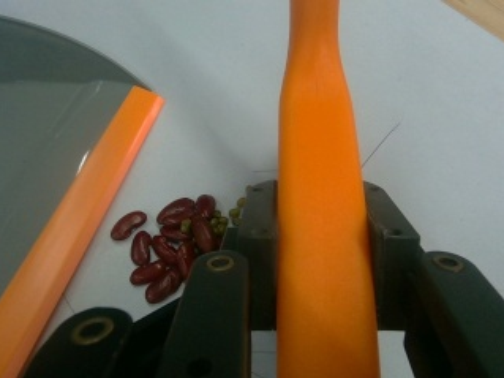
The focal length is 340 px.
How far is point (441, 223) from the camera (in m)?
0.167
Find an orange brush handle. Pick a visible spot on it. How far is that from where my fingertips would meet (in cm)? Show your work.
Where the fingertips would meet: at (309, 209), depth ~ 11.2 cm
Orange brush handle: at (327, 337), depth ~ 7.2 cm
Ahead = object depth - fingertip depth = 7.2 - 11.2 = -4.0 cm
Right of the fingertips ~ 0.1 cm
Down from the fingertips ~ 2.5 cm
Straight-line distance = sqrt(ahead**2 + right**2 + down**2) = sqrt((-4.0)**2 + 0.1**2 + 2.5**2) = 4.7 cm
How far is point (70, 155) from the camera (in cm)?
16.4
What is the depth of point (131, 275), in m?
0.139
